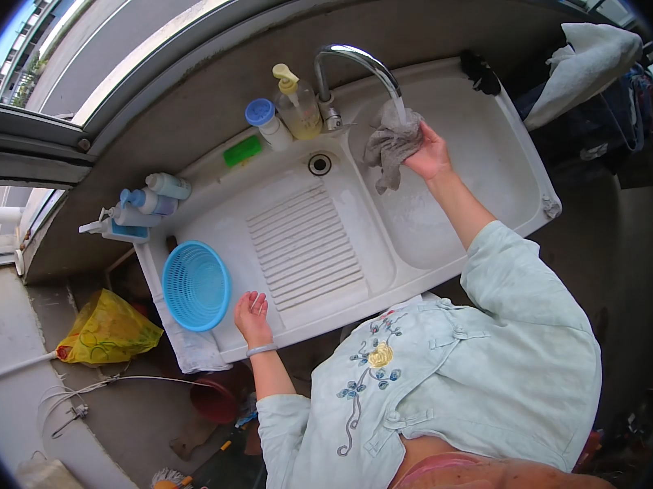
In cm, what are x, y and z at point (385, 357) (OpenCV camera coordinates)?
(7.5, 14.3, 29.3)

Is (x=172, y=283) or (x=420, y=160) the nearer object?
(x=420, y=160)

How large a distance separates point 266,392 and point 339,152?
2.037ft

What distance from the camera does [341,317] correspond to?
1.978ft

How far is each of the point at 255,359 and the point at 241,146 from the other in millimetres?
522

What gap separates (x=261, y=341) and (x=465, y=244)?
16.78 inches

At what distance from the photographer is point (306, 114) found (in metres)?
0.488

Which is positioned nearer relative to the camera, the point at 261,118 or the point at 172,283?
the point at 261,118

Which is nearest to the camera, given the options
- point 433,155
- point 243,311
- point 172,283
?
point 433,155

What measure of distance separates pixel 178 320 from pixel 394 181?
70.6 cm

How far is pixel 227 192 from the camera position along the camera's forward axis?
2.202ft

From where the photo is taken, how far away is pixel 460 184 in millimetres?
397

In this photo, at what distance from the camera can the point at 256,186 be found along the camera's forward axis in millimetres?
696

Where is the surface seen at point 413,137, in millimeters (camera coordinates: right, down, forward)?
(169, -209, 440)

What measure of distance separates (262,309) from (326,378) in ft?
1.007

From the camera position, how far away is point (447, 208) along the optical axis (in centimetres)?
40.5

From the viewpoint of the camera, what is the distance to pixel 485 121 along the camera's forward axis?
2.132ft

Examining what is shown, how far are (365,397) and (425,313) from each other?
139 mm

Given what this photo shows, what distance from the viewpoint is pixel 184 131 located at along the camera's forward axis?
0.472m

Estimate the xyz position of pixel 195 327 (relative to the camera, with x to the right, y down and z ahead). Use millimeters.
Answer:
(-387, 243, 646)

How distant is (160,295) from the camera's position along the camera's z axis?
65.9cm

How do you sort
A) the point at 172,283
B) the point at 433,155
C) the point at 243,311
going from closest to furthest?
1. the point at 433,155
2. the point at 243,311
3. the point at 172,283
